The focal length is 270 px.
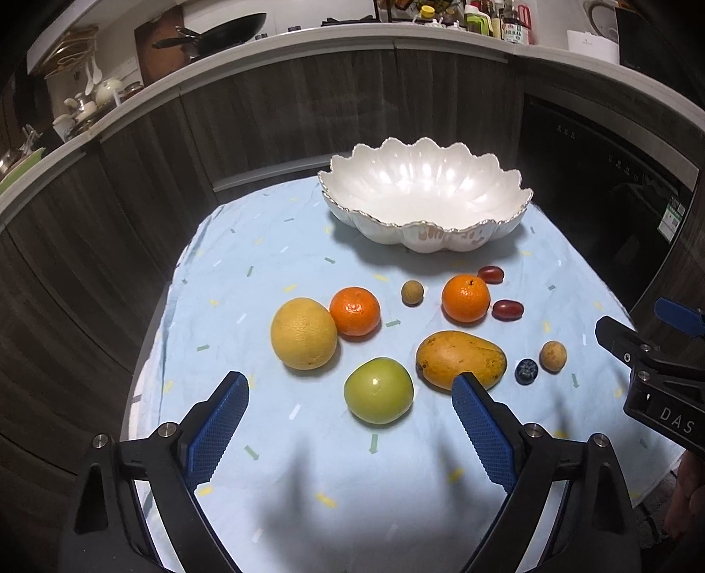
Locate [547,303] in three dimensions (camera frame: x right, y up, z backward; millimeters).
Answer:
(214, -4, -235)

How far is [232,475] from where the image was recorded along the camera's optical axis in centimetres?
16.3

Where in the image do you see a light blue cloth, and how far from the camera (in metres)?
(308, 485), 0.159 metres

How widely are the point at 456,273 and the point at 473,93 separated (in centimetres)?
67.7

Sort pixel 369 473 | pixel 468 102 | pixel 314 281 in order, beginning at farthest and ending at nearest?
1. pixel 468 102
2. pixel 314 281
3. pixel 369 473

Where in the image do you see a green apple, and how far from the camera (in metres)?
(378, 389), 0.166 metres

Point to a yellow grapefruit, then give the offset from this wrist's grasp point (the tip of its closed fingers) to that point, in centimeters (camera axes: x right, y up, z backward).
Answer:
[304,332], offset (-3.2, 1.1, -6.5)

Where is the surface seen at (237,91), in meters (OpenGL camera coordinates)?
(-0.290, 0.545, -0.503)

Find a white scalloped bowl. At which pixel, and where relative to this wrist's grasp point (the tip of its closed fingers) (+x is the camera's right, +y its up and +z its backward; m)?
(440, 229), offset (0.084, 0.099, -0.101)

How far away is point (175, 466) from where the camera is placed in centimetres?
5.0

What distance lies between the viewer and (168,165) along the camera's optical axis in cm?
61.0

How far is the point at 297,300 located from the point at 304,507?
0.16 m

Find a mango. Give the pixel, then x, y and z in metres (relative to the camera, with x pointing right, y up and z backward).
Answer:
(461, 359), at (0.081, -0.043, -0.180)

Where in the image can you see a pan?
[220,32]

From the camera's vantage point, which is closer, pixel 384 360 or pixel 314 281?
pixel 384 360

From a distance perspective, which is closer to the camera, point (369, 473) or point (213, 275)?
point (369, 473)

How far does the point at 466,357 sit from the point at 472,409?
0.10 meters

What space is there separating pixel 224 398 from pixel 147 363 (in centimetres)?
24.6

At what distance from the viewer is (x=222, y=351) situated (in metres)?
0.24

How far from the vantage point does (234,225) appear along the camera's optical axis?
0.39m

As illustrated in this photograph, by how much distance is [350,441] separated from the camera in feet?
0.59

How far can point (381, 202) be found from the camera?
0.38 metres

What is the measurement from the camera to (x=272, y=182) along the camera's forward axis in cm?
73.0
